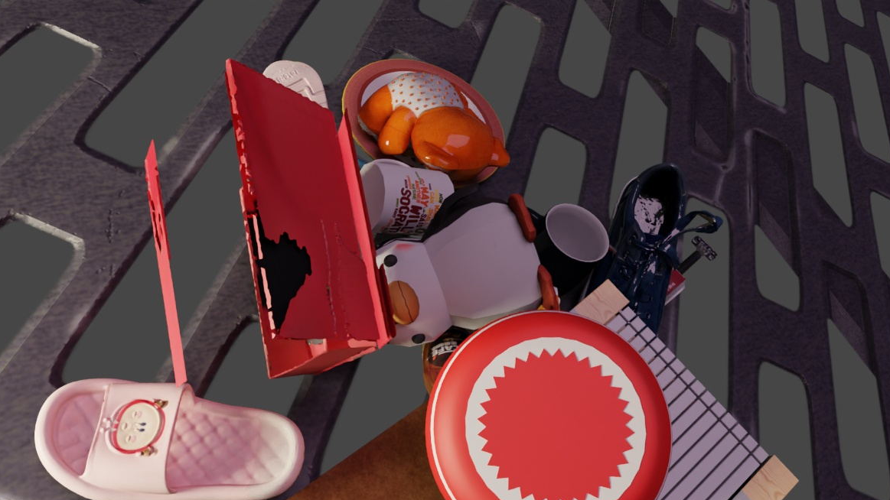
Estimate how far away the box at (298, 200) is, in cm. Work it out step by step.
Edges: (285, 60), (335, 368)
Real size ≈ 26.4 cm
Size in the image = √((335 − 285)² + (368 − 60)²) = 312 px
Focal length ≈ 700 px
Distance = focal length × real size / size in the image = 700 × 26.4 / 312 = 59.2 cm
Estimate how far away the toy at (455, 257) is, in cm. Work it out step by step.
Edges: (377, 266), (534, 226)
Real size ≈ 16.0 cm
Size in the image = √((534 − 377)² + (266 − 226)²) = 162 px
Distance = focal length × real size / size in the image = 700 × 16.0 / 162 = 69.1 cm
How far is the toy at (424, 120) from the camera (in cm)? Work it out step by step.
Edges: (395, 76), (479, 182)
Real size ≈ 16.8 cm
Size in the image = √((479 − 395)² + (182 − 76)²) = 135 px
Distance = focal length × real size / size in the image = 700 × 16.8 / 135 = 87.1 cm
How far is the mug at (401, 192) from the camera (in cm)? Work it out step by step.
Edges: (363, 191), (454, 191)
Real size ≈ 10.2 cm
Size in the image = 454 − 363 = 91 px
Distance = focal length × real size / size in the image = 700 × 10.2 / 91 = 78.5 cm
